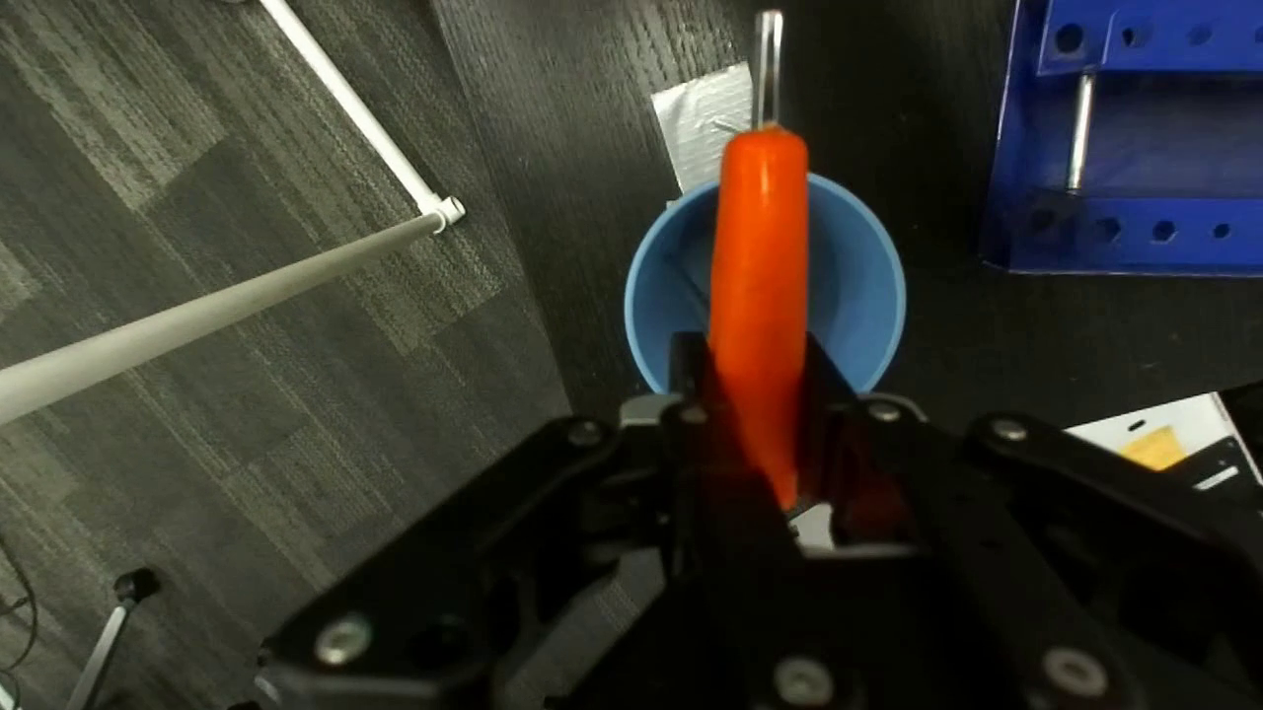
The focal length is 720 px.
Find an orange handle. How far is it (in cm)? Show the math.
Location: (761, 248)
Opposite edges: (711, 315), (807, 318)
Span in pixels = √((807 − 711)² + (318 − 315)²) = 96 px
Real span ≈ 2.1 cm
Depth = focal length × real span / span in pixels = 720 × 2.1 / 96 = 15.8 cm
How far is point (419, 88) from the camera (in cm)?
124.7
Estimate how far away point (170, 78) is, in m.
1.262
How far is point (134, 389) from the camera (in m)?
1.466
